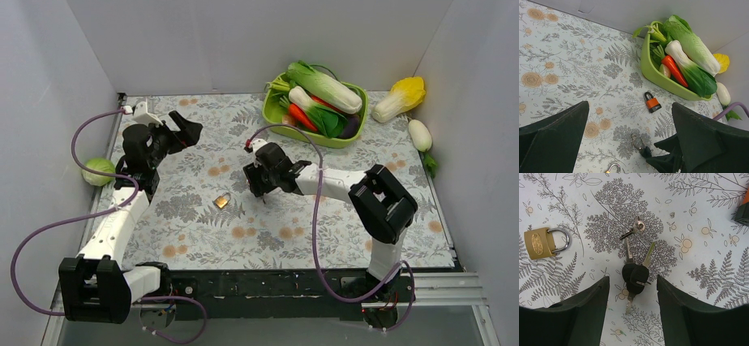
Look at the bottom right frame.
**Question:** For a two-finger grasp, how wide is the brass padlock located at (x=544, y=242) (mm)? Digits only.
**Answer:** 36

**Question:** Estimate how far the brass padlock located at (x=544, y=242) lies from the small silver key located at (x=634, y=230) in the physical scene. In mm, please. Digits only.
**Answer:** 113

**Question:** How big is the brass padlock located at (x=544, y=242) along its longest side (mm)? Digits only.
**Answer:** 56

